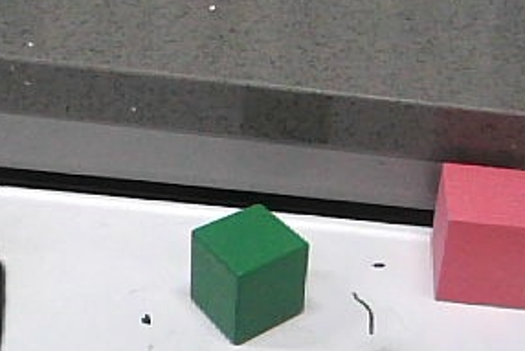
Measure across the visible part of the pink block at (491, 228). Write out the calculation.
Physical span ≈ 8.1 cm
Endpoints: (483, 304), (498, 169)
Span in the image = √((498 - 483)² + (304 - 169)²) = 136 px
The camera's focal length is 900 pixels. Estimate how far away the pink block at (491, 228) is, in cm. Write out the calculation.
Depth = focal length × physical span / span in the image = 900 × 8.1 / 136 = 53.6 cm
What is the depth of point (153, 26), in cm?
62.4
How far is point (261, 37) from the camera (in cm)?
62.5
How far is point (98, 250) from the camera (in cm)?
55.5
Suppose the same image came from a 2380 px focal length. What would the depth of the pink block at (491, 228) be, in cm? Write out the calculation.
Depth = focal length × physical span / span in the image = 2380 × 8.1 / 136 = 141.8 cm
